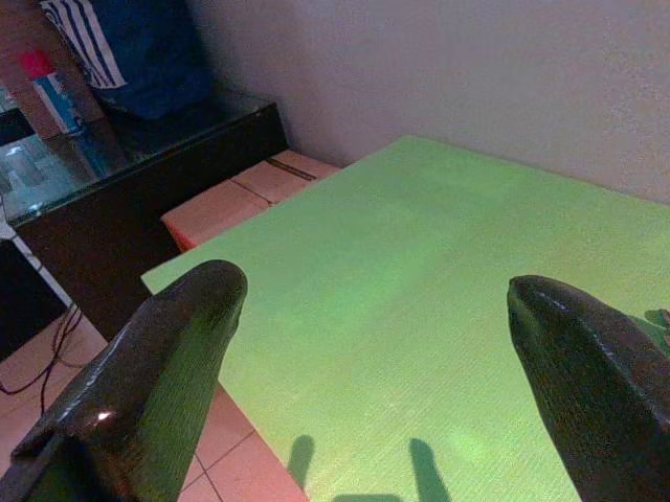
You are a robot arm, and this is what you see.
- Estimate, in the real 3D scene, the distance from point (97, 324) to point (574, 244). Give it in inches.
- I'd say 31.9 inches.
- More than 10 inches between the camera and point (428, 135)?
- Yep.
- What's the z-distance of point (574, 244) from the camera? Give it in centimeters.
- Roughly 42.4 centimeters from the viewpoint.
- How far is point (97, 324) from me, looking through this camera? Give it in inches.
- 32.0 inches or so.
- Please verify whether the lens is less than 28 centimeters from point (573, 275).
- Nope.
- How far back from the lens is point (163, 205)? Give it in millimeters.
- The depth is 807 millimeters.
